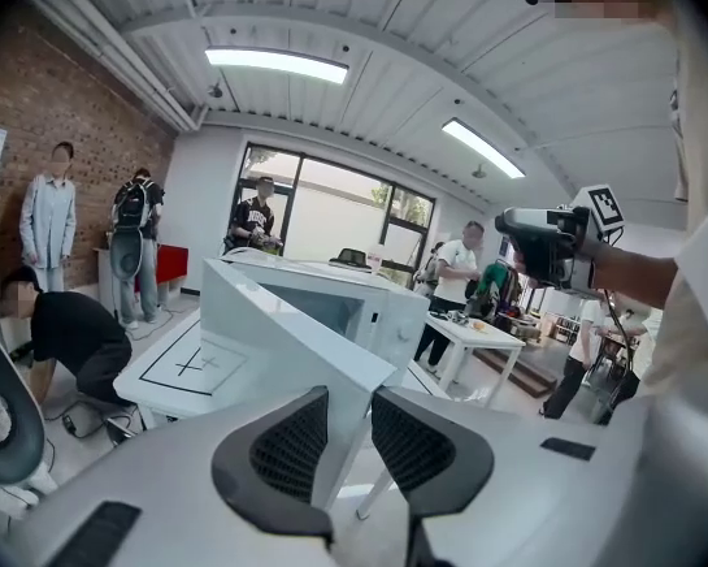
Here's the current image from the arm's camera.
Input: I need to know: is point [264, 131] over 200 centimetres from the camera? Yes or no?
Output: Yes
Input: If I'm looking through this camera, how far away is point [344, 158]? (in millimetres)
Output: 3009 millimetres
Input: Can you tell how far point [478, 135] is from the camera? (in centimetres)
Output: 152.0 centimetres
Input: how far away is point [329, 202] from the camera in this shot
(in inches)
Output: 132.6 inches
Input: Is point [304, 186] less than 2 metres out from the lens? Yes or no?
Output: No
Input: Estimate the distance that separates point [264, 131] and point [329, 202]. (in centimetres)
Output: 163.0 centimetres
